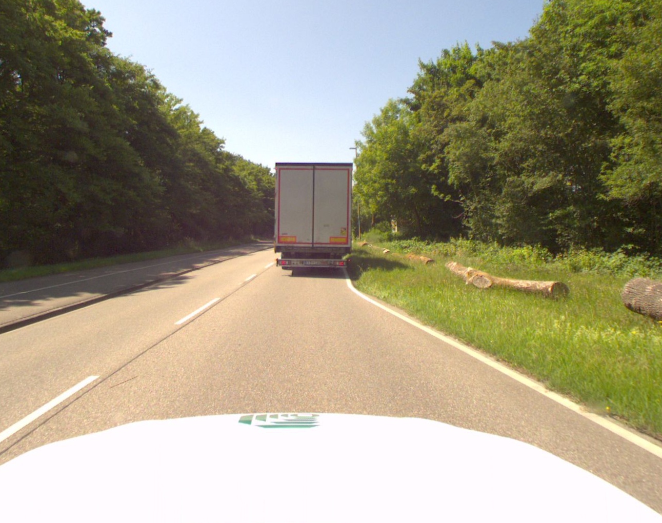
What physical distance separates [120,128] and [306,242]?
17767 mm

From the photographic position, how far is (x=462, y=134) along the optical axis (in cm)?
2242

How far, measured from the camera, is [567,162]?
20717 millimetres

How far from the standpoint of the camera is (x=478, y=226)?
1195 inches

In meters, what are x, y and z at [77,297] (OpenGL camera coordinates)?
(-6.38, -0.90, -11.91)

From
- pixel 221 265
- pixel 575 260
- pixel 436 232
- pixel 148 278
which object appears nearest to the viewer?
pixel 575 260

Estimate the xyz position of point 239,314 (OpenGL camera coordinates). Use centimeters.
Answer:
(-171, -93, -904)

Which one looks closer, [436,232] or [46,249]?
[46,249]

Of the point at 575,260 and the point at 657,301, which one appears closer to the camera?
the point at 657,301

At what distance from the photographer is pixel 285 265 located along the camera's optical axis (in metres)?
16.4

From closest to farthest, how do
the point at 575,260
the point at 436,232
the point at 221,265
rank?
the point at 575,260, the point at 221,265, the point at 436,232

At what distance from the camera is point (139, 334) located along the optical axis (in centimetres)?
734

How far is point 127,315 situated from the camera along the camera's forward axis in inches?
373

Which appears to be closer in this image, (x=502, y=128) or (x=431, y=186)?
(x=502, y=128)

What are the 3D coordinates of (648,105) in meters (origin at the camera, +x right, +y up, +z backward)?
(8.26, 4.11, -13.95)

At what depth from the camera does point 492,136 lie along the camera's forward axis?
22.3m

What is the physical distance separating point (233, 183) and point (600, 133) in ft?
168

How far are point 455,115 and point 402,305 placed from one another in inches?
838

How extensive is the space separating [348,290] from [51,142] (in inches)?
758

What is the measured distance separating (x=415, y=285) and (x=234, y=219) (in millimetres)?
51228

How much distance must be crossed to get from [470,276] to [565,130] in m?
8.83

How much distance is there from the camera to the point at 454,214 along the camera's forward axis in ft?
116

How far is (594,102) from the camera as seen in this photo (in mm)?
18928
